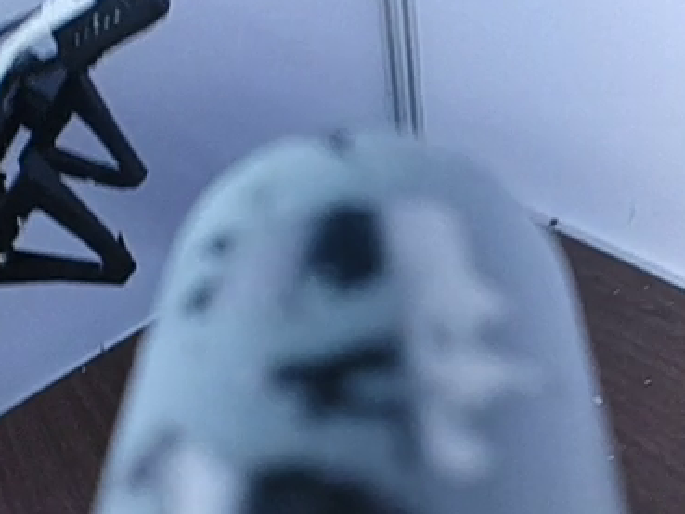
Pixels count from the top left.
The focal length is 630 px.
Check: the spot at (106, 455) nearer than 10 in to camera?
Nope
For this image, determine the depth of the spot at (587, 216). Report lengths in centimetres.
63.3 cm
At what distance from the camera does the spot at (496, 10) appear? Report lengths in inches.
24.0 in
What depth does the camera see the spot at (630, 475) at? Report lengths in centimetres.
38.2 cm
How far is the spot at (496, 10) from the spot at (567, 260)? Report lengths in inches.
10.6 in
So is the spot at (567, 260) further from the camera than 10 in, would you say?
Yep
